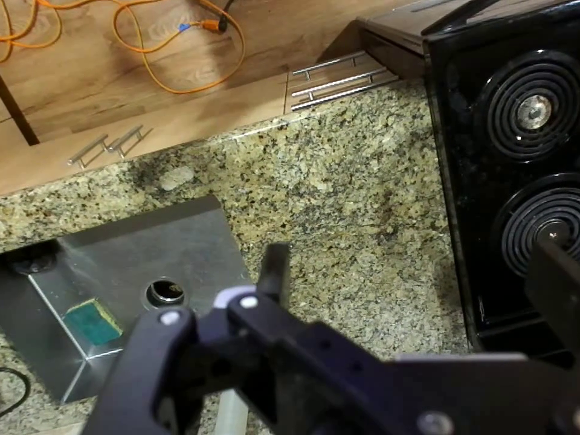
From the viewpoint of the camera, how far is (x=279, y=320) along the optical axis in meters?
0.11

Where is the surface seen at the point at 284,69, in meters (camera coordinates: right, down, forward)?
(-0.017, -0.502, 1.514)

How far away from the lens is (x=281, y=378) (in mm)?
96

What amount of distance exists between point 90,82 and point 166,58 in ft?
0.89

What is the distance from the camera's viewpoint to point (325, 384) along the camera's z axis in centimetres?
8.2

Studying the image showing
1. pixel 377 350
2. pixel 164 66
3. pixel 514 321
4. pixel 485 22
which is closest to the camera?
pixel 485 22

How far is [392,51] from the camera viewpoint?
2.983 ft

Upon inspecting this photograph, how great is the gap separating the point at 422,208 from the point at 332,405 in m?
0.77

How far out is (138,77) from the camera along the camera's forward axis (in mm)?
1538

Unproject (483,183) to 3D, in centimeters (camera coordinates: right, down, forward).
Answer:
(33.3, -5.9, 73.7)

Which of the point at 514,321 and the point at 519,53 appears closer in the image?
the point at 519,53

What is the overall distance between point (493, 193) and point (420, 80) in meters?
0.24

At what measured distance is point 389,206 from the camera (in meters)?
0.81

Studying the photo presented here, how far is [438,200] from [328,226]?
0.21 meters

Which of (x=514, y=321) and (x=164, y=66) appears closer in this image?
(x=514, y=321)

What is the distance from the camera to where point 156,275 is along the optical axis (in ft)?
3.38

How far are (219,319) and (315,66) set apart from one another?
4.452 feet

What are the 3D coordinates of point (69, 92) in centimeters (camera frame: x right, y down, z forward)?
(-73.9, -42.1, 156.7)

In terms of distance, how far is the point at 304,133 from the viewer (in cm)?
74.8

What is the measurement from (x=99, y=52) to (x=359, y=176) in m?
1.14

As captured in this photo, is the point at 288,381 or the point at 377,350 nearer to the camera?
the point at 288,381

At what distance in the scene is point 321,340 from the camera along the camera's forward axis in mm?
93

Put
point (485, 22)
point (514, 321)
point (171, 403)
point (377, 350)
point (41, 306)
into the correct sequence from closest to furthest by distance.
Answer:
point (171, 403) < point (485, 22) < point (514, 321) < point (377, 350) < point (41, 306)
